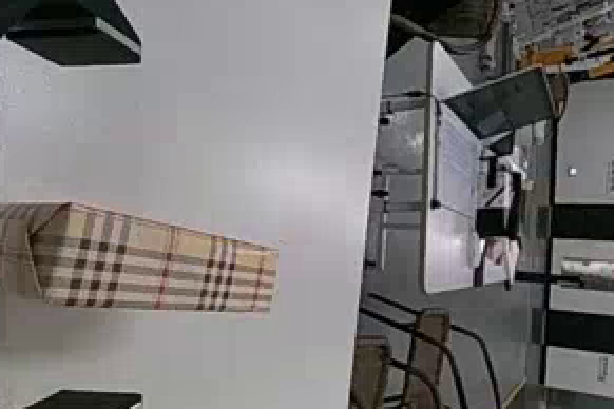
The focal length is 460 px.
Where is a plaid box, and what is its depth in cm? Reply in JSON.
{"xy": [85, 256], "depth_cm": 13.9}
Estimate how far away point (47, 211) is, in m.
0.136
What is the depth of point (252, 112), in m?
0.357
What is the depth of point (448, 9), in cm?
134.0
